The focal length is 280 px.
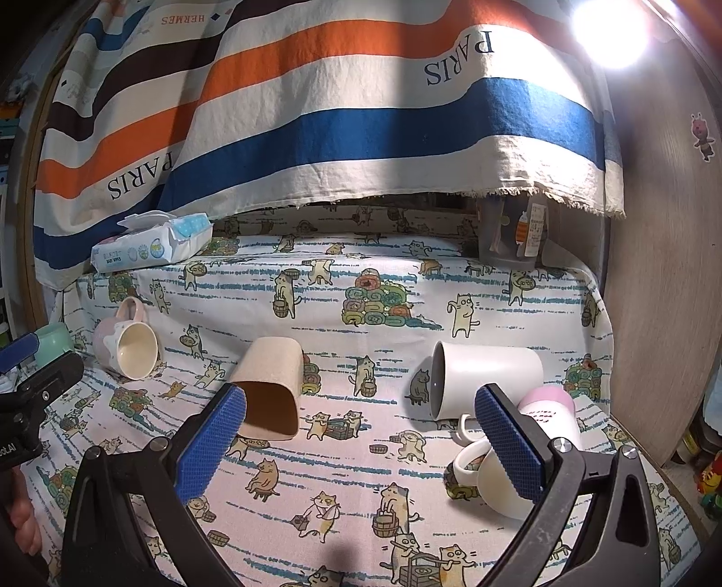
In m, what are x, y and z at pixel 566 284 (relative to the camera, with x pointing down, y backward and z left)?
(-0.025, -0.274, -0.255)

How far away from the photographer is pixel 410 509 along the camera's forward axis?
16.0 cm

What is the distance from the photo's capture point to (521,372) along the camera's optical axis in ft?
0.762

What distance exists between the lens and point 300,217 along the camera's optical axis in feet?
1.386

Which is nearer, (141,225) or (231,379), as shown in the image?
(231,379)

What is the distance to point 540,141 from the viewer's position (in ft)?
0.581

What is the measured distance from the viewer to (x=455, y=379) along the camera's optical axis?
232 mm

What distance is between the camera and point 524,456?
0.212 ft

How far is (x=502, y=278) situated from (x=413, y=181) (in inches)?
5.95

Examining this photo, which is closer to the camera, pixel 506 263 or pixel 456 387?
pixel 456 387

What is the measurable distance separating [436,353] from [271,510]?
230 millimetres

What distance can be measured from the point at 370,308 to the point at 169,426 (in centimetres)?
25.8

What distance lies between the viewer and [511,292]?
0.925 feet

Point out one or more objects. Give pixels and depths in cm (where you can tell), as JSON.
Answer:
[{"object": "tipped pink-and-white mug", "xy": [555, 418], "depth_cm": 14.7}, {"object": "pink-and-cream mug", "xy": [129, 348], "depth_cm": 28.8}, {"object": "wooden wall", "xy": [668, 271]}, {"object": "white mug", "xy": [485, 377], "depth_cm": 23.3}, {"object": "tan handleless cup", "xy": [271, 391]}, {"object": "clear container", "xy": [512, 237]}]

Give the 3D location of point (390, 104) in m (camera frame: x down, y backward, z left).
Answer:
(-0.234, -0.260, -0.034)

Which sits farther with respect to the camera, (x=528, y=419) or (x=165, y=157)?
(x=165, y=157)

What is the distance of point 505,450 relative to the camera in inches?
2.99

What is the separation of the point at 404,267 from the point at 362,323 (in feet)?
0.246
